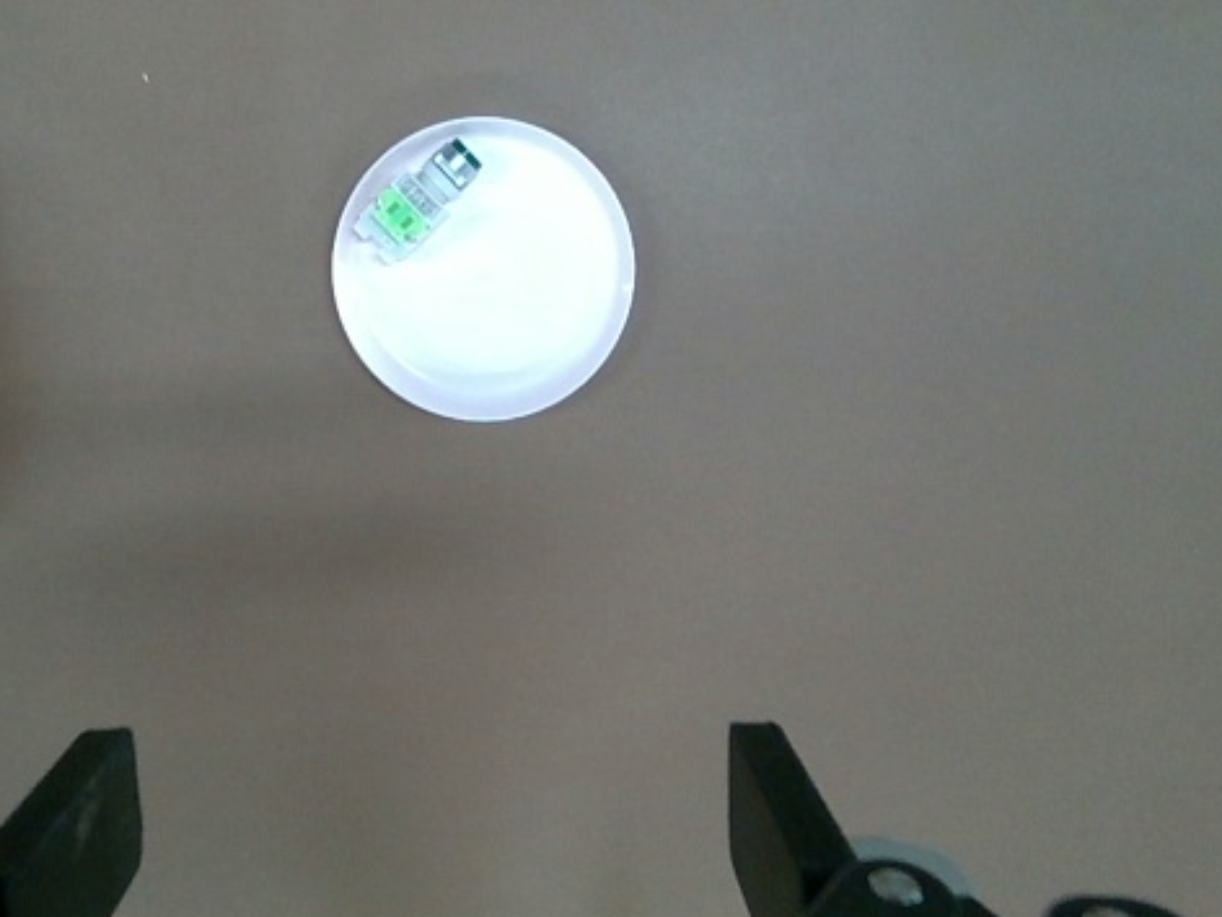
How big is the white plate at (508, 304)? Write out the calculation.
Physical size ≈ 18.5 cm
Edges: (482, 117), (482, 420)
Size in pixels = 420 − 117 = 303 px
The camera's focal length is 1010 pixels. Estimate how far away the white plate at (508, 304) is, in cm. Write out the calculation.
Distance from the camera = focal length × physical size / size in pixels = 1010 × 18.5 / 303 = 61.7 cm
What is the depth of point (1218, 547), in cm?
64.3
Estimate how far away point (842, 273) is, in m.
0.623
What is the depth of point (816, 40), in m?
0.604
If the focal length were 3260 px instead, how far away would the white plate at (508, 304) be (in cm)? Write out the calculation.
Distance from the camera = focal length × physical size / size in pixels = 3260 × 18.5 / 303 = 199.0 cm
